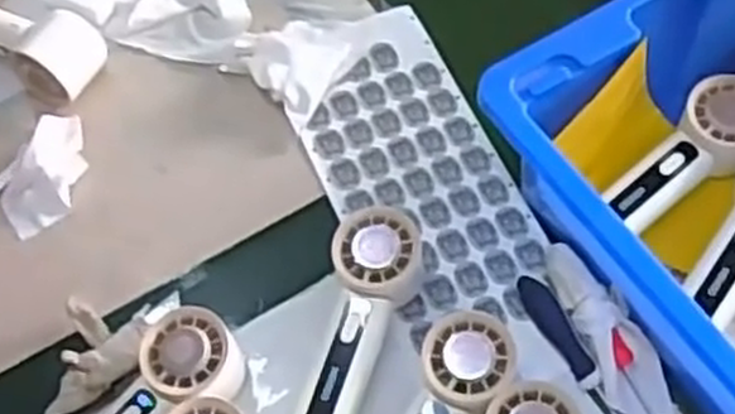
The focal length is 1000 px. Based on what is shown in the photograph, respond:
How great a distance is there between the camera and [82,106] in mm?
802

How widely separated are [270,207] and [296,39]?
15.0cm

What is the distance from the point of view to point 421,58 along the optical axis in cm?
80.9

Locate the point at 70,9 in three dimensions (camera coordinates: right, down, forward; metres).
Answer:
(-0.245, -0.162, 0.828)

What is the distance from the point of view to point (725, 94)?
2.342 ft

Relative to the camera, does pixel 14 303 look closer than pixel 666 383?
No

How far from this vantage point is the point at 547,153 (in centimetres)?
63.6

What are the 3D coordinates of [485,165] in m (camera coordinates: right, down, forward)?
(0.088, -0.030, 0.747)

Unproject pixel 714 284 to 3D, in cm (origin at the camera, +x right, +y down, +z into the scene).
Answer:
(22.8, 5.1, 65.6)

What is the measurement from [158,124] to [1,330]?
19.9 centimetres

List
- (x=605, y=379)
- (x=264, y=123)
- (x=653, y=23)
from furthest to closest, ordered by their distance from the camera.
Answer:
(x=264, y=123)
(x=653, y=23)
(x=605, y=379)

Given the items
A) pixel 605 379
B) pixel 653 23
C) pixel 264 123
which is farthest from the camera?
pixel 264 123

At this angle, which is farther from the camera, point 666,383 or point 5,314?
point 5,314

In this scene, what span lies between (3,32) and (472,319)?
0.456m

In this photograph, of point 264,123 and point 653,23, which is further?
point 264,123

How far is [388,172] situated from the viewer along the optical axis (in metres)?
0.749

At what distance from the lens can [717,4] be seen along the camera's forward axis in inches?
28.31

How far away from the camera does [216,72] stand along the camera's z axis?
0.818 m

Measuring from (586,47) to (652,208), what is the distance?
0.395 ft

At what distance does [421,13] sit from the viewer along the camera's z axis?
0.838 meters

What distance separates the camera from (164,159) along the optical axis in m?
0.774

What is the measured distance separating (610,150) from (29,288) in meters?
0.433

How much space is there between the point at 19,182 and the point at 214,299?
0.188m
